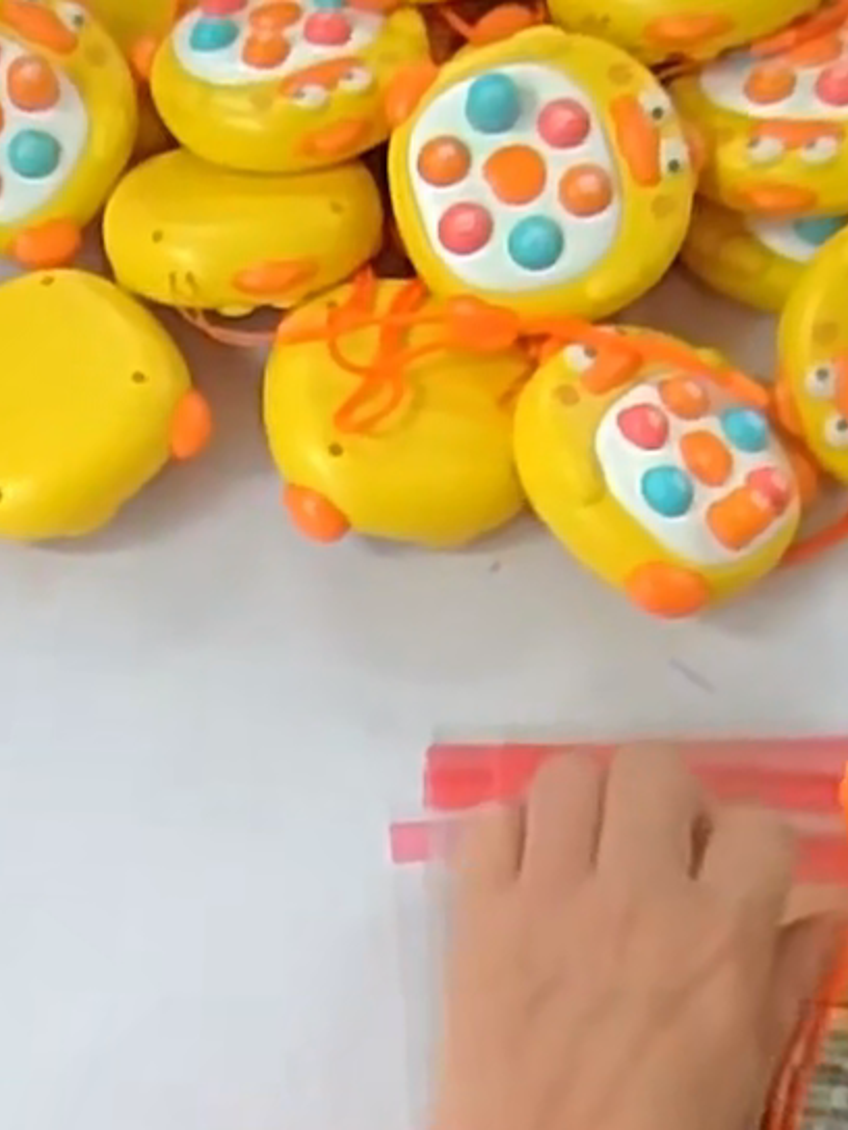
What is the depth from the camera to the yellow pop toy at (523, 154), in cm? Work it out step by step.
Edges: (387, 171), (697, 171)
Actual size across the view ≈ 9.2 cm
Size in the image = 697 − 387 = 310 px
Focal length ≈ 1520 px
Distance = focal length × actual size / size in the image = 1520 × 9.2 / 310 = 45.1 cm
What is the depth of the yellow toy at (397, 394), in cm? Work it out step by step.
Edges: (397, 278), (397, 541)
Actual size across the view ≈ 7.8 cm
Size in the image = 541 − 278 = 263 px
Distance = focal length × actual size / size in the image = 1520 × 7.8 / 263 = 45.1 cm
